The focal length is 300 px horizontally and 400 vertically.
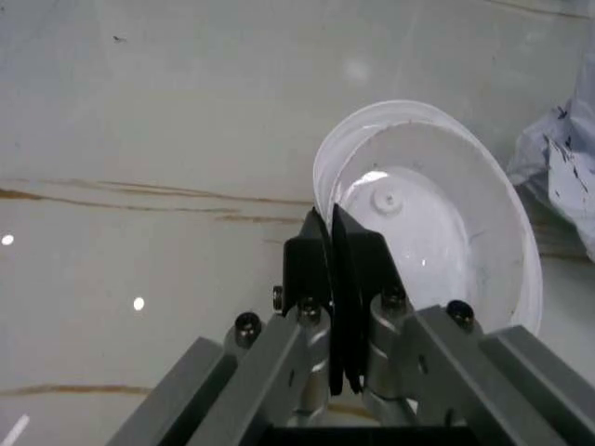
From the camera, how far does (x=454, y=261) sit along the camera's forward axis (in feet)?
0.485

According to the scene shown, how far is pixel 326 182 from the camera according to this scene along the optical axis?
14.8 cm

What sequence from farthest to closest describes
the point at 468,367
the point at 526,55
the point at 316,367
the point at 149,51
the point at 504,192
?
the point at 526,55, the point at 149,51, the point at 504,192, the point at 316,367, the point at 468,367

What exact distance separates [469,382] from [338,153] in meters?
0.106

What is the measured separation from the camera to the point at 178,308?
11.8 cm

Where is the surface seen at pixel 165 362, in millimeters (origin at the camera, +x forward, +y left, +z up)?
(107, 47, -37)

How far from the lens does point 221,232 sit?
139 millimetres

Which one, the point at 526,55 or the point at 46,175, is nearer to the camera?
the point at 46,175

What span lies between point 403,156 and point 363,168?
2.2 centimetres

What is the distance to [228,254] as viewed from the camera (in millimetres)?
133

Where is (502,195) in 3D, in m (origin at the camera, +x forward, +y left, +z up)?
(0.142, -0.098, 0.010)

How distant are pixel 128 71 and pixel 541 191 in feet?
0.821

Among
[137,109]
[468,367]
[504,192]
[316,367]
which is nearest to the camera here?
[468,367]

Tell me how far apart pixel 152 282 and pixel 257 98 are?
113 millimetres

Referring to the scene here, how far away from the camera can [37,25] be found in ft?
0.740

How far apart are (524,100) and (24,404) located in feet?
1.009

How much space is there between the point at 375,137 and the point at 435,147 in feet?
0.104

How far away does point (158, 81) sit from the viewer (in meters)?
0.199

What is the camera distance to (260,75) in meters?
0.212

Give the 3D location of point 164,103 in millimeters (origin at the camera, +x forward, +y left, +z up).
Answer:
(187, 82, 57)

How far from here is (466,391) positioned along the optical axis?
6.3 cm
